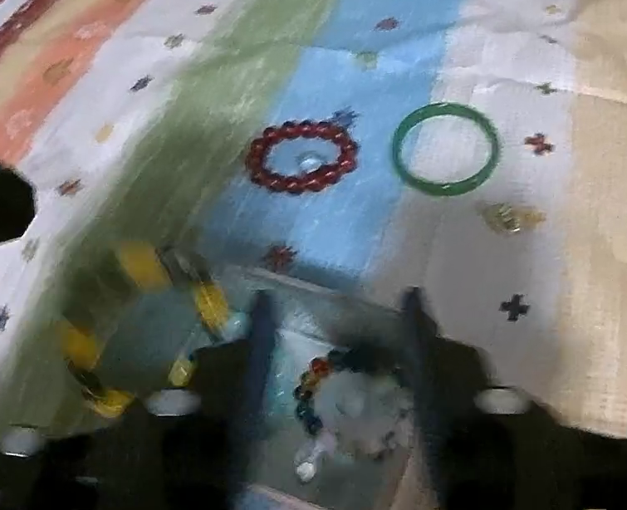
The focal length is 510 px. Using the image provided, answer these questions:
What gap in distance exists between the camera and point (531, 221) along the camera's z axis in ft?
0.956

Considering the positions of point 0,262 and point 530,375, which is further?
point 0,262

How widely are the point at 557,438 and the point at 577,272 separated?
0.225m

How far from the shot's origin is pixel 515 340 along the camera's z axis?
0.854ft

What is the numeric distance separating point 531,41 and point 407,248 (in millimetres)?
213

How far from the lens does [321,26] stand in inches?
16.43

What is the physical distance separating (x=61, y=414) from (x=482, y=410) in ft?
0.898

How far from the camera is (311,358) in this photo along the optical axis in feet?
0.908

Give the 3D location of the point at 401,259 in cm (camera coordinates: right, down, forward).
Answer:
(5.2, 0.3, 29.9)

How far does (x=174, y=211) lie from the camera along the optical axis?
0.341 metres

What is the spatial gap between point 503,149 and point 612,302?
126mm

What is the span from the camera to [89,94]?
16.80 inches

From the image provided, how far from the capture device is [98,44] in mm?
467

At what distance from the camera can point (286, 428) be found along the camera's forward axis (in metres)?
0.261

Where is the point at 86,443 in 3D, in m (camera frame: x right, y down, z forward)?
(-0.041, 0.035, 0.082)

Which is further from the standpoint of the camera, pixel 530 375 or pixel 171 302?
pixel 171 302

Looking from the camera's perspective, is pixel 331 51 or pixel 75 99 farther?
pixel 75 99
